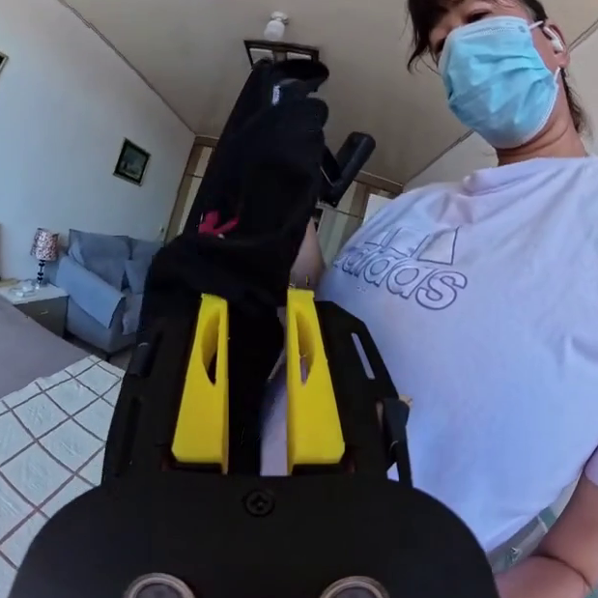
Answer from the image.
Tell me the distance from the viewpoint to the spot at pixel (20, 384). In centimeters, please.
About 68 cm.
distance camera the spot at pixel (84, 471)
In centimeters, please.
About 55 cm.
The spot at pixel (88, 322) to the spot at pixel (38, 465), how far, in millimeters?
My estimate is 1719 mm.
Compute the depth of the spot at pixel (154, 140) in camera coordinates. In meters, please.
Its depth is about 2.82 m.
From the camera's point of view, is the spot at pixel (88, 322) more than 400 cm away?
No.
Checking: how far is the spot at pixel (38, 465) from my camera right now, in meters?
Looks like 0.46 m.
